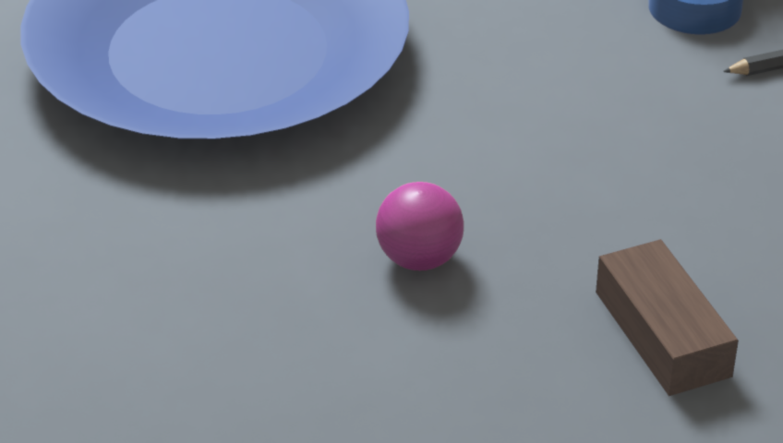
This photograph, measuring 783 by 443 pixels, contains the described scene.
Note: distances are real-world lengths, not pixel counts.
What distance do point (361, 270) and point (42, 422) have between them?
0.532 ft

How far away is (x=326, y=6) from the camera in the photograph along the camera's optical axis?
3.410 ft

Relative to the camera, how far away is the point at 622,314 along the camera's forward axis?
857 millimetres

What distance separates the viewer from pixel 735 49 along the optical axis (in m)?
1.022

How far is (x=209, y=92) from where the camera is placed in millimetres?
988

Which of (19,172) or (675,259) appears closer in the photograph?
(675,259)

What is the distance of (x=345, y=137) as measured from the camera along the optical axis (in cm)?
96.7

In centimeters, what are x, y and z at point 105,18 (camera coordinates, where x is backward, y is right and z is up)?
(-103.2, -15.0, 10.6)

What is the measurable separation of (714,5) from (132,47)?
30.2 cm

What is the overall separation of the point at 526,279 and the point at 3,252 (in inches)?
9.43

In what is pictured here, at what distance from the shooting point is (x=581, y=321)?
0.867 meters

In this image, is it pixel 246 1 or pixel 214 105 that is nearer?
pixel 214 105

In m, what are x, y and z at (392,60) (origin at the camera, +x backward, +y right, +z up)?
(-0.977, 0.001, 0.080)

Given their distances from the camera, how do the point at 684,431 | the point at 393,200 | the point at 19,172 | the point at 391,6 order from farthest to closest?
the point at 391,6 → the point at 19,172 → the point at 393,200 → the point at 684,431

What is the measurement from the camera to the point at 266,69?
1003 millimetres

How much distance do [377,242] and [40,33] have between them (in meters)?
0.222

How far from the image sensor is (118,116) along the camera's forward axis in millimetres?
950

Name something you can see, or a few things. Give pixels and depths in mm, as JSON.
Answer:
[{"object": "ball", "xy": [419, 226], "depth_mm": 866}]
